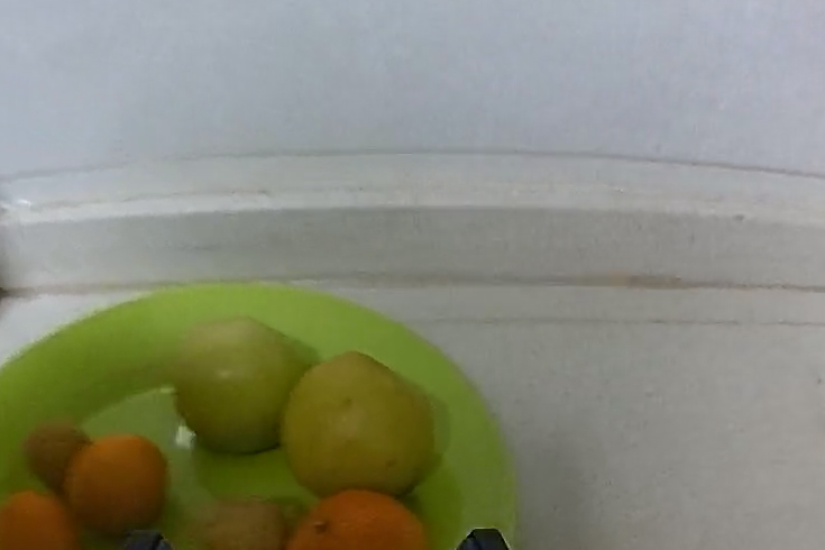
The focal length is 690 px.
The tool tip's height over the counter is 9.2cm.
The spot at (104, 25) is 13.5cm above the counter.
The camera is 20.8cm above the counter.
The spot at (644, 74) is 10.7cm above the counter.
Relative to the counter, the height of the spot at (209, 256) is 1.6cm.
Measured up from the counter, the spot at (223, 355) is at 4.5cm.
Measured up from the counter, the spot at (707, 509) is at 0.0cm.
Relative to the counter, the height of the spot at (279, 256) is 1.5cm.
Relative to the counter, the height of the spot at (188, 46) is 12.0cm.
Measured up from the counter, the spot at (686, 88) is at 10.2cm.
